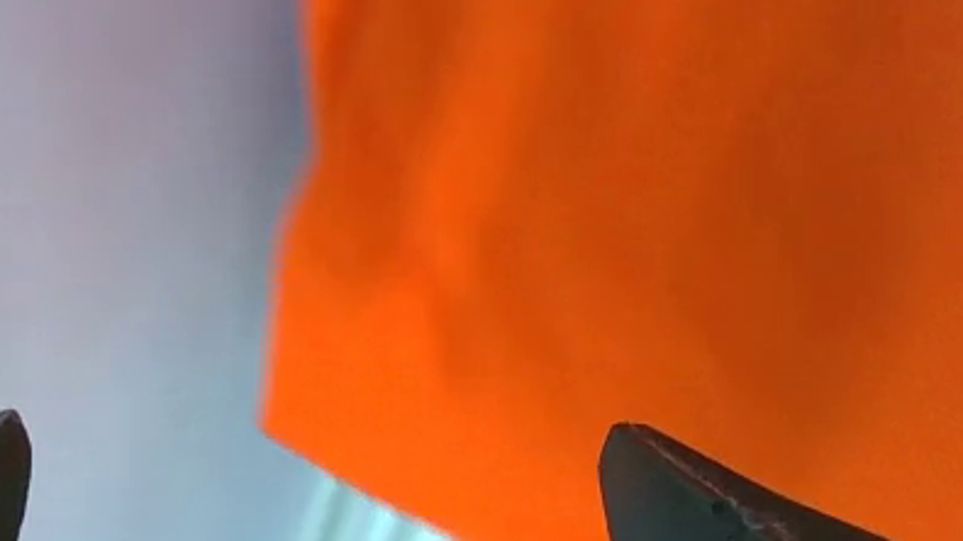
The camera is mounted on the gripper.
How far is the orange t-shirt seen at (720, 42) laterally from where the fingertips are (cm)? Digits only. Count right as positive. 7.4
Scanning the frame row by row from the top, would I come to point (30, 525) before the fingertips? no
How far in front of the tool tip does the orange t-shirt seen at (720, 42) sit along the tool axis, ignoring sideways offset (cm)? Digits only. 7.3
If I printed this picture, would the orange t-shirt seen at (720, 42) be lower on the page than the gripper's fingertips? no
